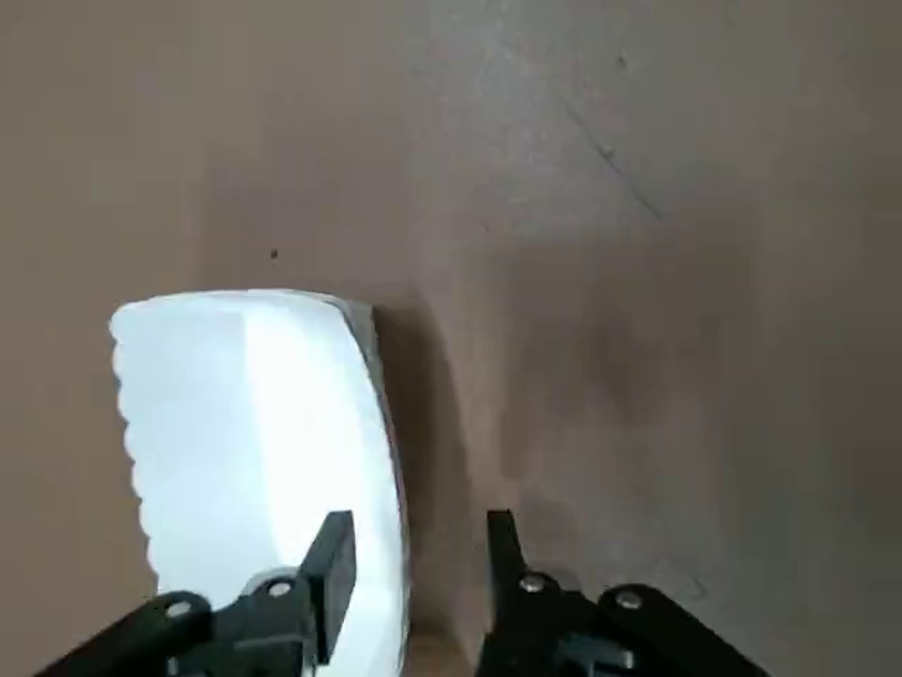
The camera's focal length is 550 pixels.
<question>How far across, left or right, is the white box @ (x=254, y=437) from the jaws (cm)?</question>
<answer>Around 4.8 centimeters left.</answer>
